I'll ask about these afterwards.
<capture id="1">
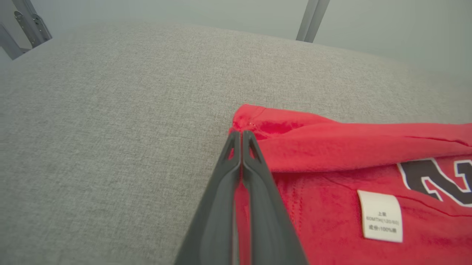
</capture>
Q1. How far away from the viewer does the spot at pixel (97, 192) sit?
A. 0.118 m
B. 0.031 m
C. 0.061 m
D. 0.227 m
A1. A.

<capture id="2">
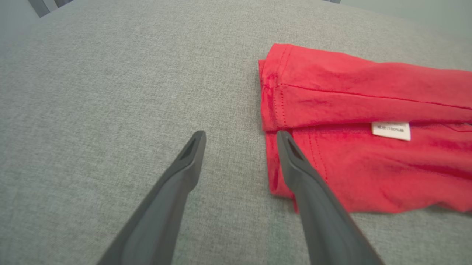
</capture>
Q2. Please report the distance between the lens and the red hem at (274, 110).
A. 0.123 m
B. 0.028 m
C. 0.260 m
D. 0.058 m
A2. A.

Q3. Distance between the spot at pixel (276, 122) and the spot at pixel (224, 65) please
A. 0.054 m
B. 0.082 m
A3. B.

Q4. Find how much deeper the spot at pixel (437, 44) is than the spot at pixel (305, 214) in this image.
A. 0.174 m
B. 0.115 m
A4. A.

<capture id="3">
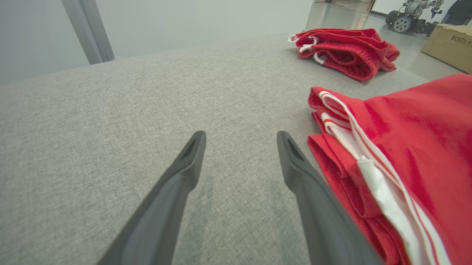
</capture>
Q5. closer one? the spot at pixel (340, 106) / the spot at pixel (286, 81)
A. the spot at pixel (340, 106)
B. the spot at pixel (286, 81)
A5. A.

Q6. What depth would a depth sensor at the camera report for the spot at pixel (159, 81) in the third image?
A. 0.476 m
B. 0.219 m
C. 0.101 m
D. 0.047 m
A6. B.

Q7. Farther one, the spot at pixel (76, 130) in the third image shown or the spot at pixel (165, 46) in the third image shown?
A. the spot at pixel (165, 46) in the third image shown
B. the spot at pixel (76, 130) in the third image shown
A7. A.

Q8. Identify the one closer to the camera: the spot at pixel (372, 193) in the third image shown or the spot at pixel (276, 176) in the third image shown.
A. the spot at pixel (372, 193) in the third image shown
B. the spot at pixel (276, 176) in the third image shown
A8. A.

